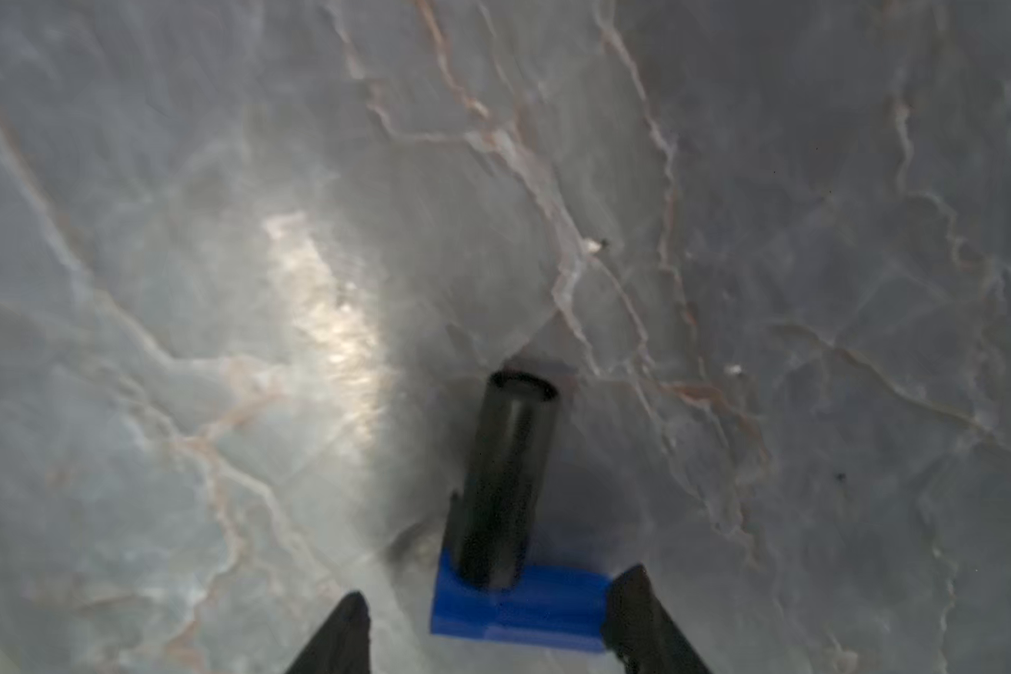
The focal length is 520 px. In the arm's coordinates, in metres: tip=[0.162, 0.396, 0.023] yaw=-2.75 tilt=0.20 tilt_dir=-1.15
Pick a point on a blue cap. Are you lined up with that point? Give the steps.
Blue cap: at (547, 611)
Spot straight below the gripper: (492, 622)
Offset right in the image ≈ 0.010 m
Offset up in the image ≈ -0.001 m
Image right, in the arm's axes = (cos(yaw), sin(yaw)) = (cos(-2.75), sin(-2.75)) = (-0.924, -0.382)
Image up, in the arm's axes = (-sin(yaw), cos(yaw)) = (0.382, -0.924)
Move = offset right * image right + offset up * image up = 0.010 * (-0.924, -0.382) + (-0.001) * (0.382, -0.924) = (-0.010, -0.003) m
New position = tip + move = (0.162, 0.396) + (-0.010, -0.003) = (0.152, 0.393) m
Distance to move = sqrt((-0.010)^2 + (-0.003)^2) = 0.010 m
Lined up (within 0.02 m)? 0.010 < 0.02, so yes
